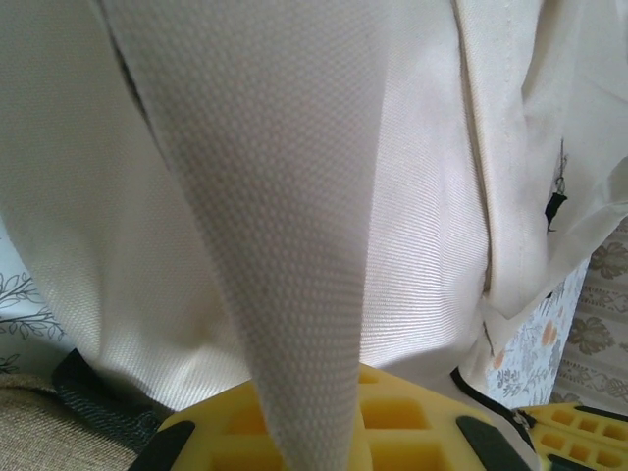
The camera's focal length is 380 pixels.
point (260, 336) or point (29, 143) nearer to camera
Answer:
point (260, 336)
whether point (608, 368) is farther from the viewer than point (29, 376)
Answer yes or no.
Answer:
Yes
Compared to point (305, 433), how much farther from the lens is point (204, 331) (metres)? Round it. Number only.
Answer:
0.06
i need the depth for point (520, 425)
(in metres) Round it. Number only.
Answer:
0.21
